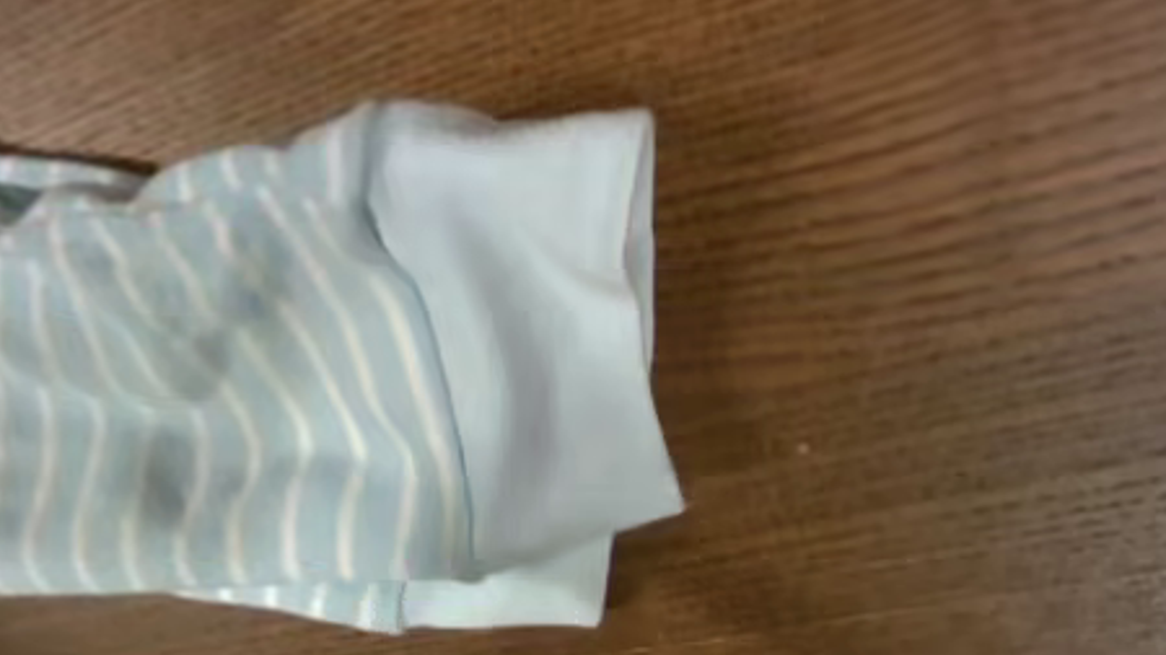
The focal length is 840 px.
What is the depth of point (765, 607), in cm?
14.8
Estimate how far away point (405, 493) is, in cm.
15.0
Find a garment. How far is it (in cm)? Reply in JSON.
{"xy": [247, 379], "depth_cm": 15.3}
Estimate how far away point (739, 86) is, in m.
0.13
